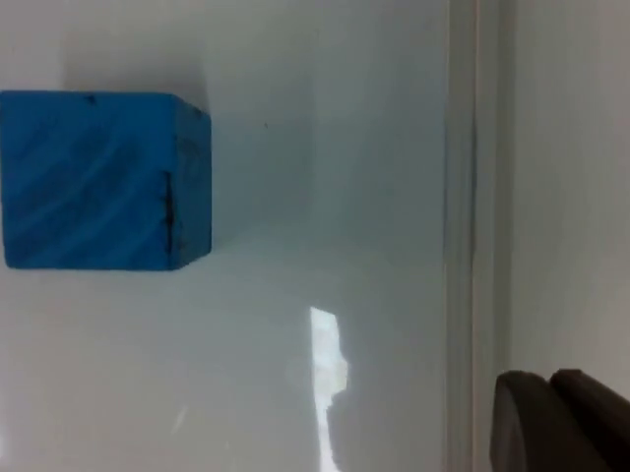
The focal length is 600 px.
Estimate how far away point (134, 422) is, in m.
0.22
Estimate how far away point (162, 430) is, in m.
0.22
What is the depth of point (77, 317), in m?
0.22
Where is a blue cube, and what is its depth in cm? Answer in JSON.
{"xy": [98, 178], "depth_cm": 16.6}
